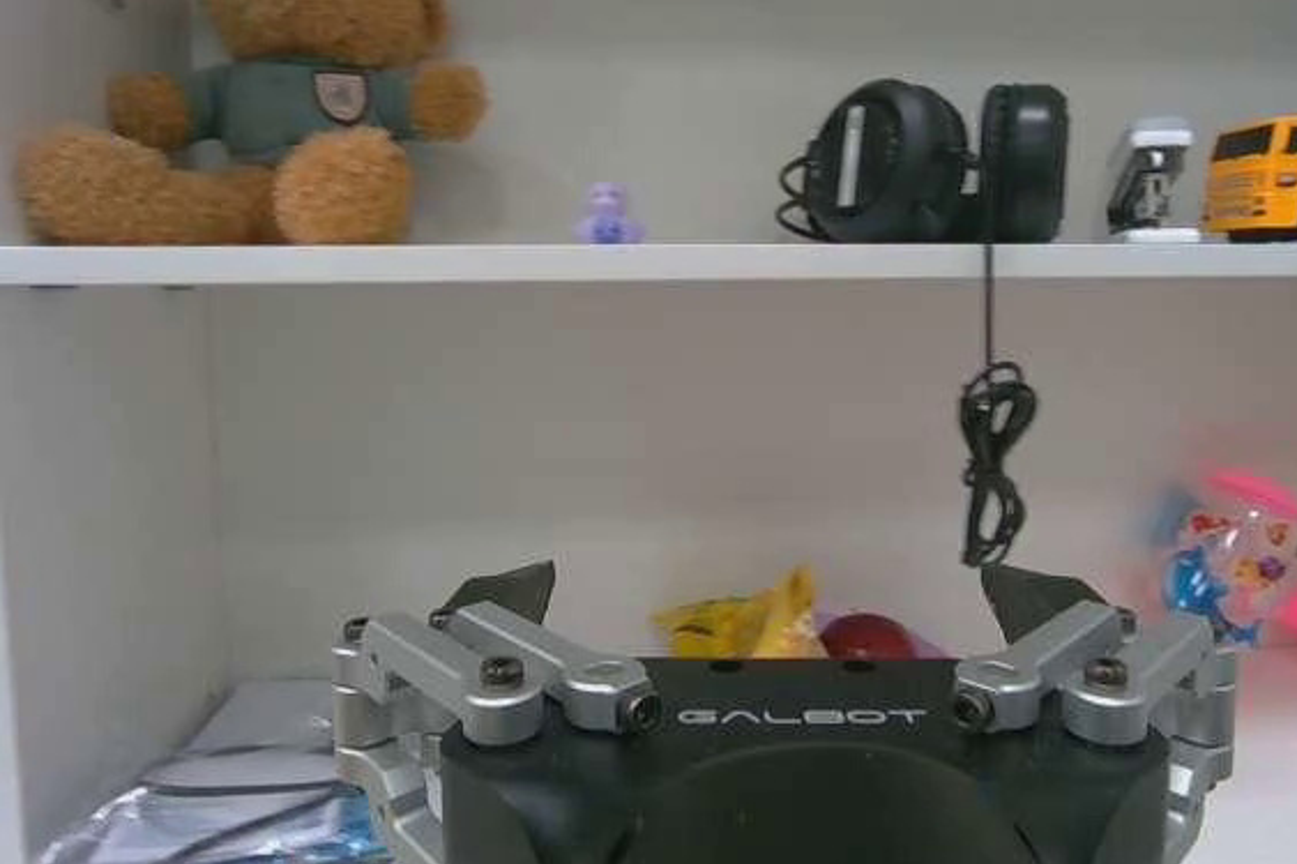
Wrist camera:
How far should the jaws open to grab the headphones?
(a) 3.3 inches
(b) 6.2 inches
(a) 3.3 inches

how far is the teddy seen at x=330, y=26 from the headphones seen at x=888, y=164 in real life
(a) 14.2 inches
(b) 6.9 inches
(a) 14.2 inches

Figure out the length of the headphones.
(a) 22.3 inches
(b) 6.4 inches
(c) 11.9 inches
(b) 6.4 inches

